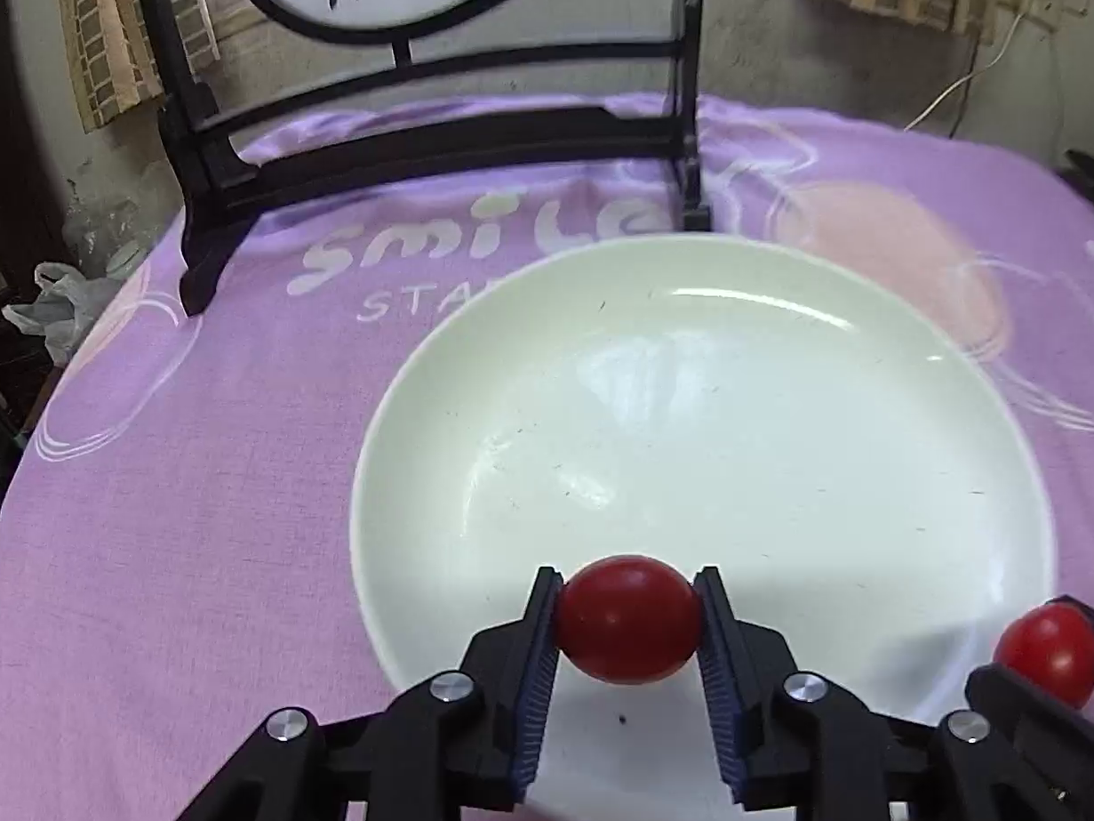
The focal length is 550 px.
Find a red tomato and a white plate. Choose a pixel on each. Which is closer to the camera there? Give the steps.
Red tomato: pixel (627, 619), depth ≈ 10.2 cm
White plate: pixel (723, 417), depth ≈ 22.2 cm
Compare the depths: 10.2 < 22.2
Closer: red tomato
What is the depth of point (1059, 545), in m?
0.189
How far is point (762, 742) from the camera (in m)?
0.071
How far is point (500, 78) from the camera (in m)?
0.768
